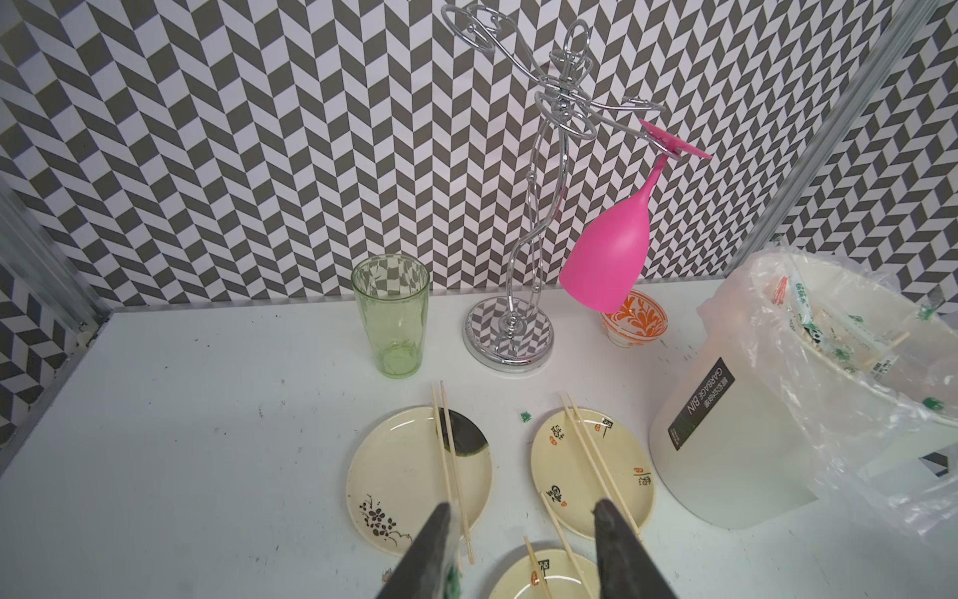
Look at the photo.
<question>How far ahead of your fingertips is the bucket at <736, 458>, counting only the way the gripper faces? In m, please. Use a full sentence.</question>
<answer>Ignoring sideways offset, the bucket at <736, 458> is ahead of the fingertips along the gripper's pointing direction by 0.169 m.</answer>
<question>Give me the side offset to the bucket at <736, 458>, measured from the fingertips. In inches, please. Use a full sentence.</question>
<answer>The off-center distance of the bucket at <736, 458> from the gripper centerline is 8.6 in to the right.</answer>
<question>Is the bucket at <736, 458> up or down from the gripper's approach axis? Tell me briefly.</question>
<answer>You'd move down.</answer>
